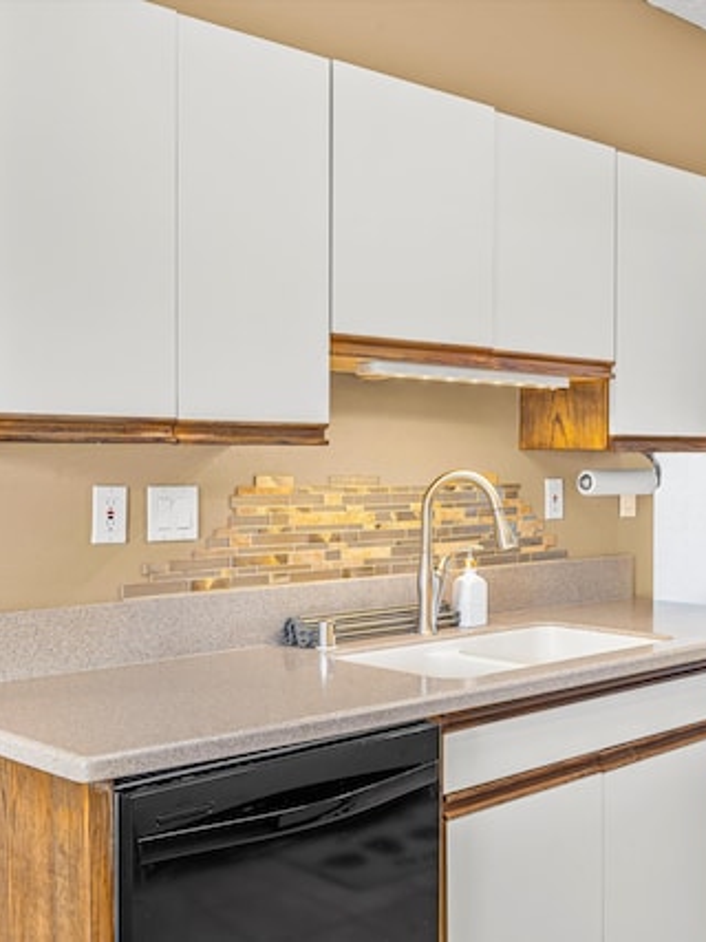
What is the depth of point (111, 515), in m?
2.441
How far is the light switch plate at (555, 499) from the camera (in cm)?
351.2
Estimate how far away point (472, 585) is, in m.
3.008
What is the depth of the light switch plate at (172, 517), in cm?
254.5
